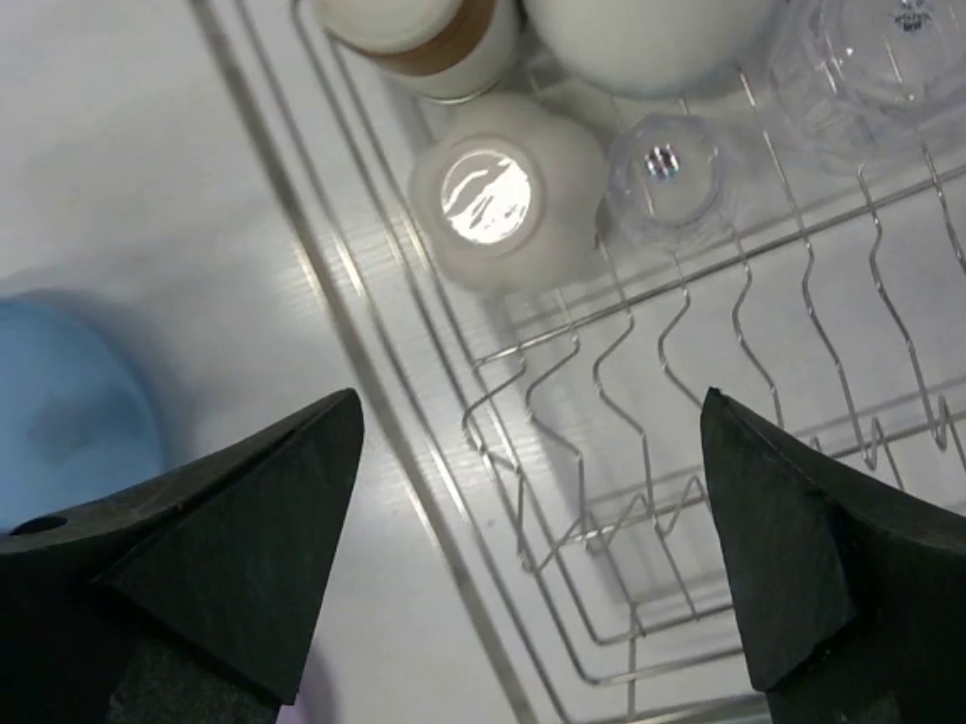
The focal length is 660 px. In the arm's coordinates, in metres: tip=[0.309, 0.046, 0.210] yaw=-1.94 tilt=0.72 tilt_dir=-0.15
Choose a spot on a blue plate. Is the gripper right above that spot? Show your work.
Blue plate: pixel (79, 423)
Spot straight below the gripper: (618, 291)
Error right in the image ≈ -0.353 m
Error up in the image ≈ -0.096 m
Image right, in the arm's axes = (cos(yaw), sin(yaw)) = (cos(-1.94), sin(-1.94)) = (-0.361, -0.933)
Image up, in the arm's axes = (-sin(yaw), cos(yaw)) = (0.933, -0.361)
Move = error right × image right + error up × image up = -0.353 × (-0.361, -0.933) + (-0.096) × (0.933, -0.361) = (0.038, 0.364) m
Goal = tip + move = (0.309, 0.046) + (0.038, 0.364) = (0.347, 0.410) m
Distance to move = √(0.038² + 0.364²) = 0.366 m
Lined up (within 0.02 m)? 0.366 ≥ 0.02, so no
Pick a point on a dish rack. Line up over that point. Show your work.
Dish rack: pixel (892, 314)
Spot straight below the gripper: (618, 291)
Error right in the image ≈ 0.138 m
Error up in the image ≈ -0.007 m
Image right, in the arm's axes = (cos(yaw), sin(yaw)) = (cos(-1.94), sin(-1.94)) = (-0.361, -0.933)
Image up, in the arm's axes = (-sin(yaw), cos(yaw)) = (0.933, -0.361)
Move = error right × image right + error up × image up = 0.138 × (-0.361, -0.933) + (-0.007) × (0.933, -0.361) = (-0.056, -0.126) m
Goal = tip + move = (0.309, 0.046) + (-0.056, -0.126) = (0.253, -0.080) m
Distance to move = √((-0.056)² + (-0.126)²) = 0.138 m
Lined up before the move (within 0.02 m)? 0.138 ≥ 0.02, so no
